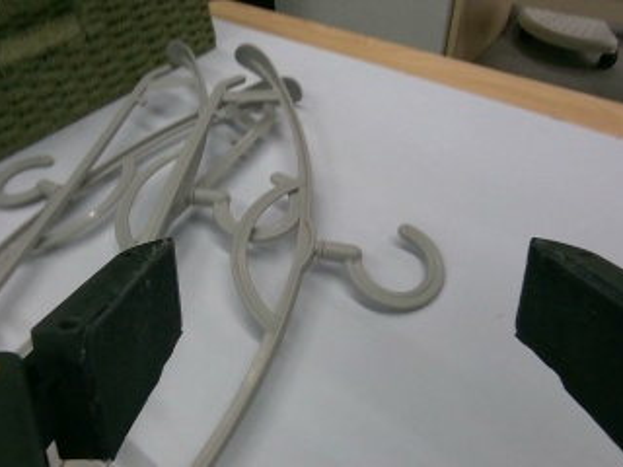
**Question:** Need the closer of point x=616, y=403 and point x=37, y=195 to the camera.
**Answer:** point x=616, y=403

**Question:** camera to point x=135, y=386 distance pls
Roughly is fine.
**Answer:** 0.08 metres

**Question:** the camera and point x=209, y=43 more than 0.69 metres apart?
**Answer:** no

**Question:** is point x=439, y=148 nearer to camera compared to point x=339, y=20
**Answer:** yes

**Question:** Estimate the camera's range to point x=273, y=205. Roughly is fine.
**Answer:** 0.32 metres

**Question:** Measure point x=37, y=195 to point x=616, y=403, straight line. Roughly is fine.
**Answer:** 0.38 metres

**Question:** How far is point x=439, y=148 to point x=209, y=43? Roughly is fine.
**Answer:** 0.31 metres

